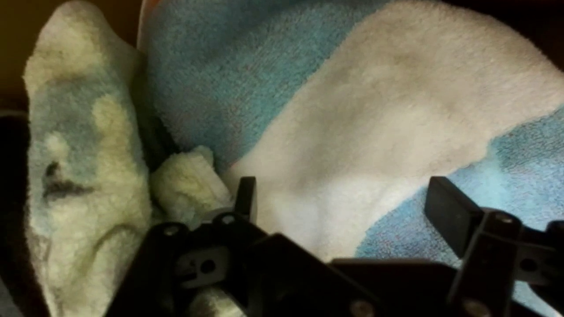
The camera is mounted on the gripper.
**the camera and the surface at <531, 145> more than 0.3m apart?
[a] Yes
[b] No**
b

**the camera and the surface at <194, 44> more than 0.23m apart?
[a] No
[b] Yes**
a

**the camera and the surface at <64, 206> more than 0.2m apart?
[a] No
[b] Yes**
a

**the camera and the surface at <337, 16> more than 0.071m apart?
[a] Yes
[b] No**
a

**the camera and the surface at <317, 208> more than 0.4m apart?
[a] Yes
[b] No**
b

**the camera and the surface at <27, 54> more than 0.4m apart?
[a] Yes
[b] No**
b

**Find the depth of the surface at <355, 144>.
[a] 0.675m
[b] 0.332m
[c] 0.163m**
c

